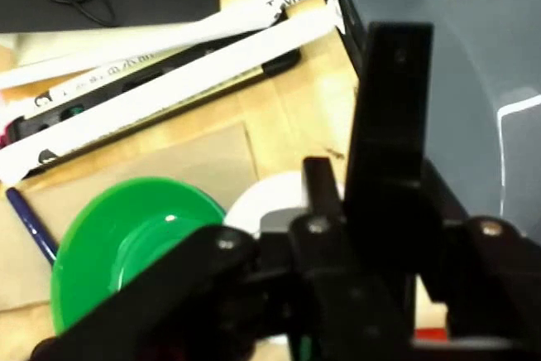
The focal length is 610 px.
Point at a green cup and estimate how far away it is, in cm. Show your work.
Pixel: (138, 219)
Opposite edges: (51, 284), (192, 186)
Size in the image = sqrt((192 - 51)**2 + (284 - 186)**2) = 172 px
True size ~ 10.1 cm
Depth = focal length * true size / size in the image = 610 * 10.1 / 172 = 35.8 cm
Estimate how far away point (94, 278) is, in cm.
37.3
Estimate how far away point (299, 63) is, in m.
0.397
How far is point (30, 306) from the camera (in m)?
0.419
